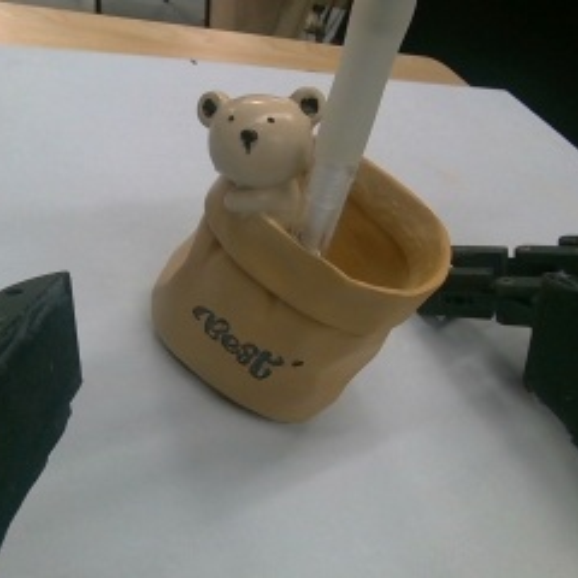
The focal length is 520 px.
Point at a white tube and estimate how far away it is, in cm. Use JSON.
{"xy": [360, 59], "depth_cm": 10.5}
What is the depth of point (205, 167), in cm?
29.0
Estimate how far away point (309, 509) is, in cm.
17.7
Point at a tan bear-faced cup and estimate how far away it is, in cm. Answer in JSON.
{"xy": [278, 316], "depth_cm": 15.6}
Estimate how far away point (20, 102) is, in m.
0.27
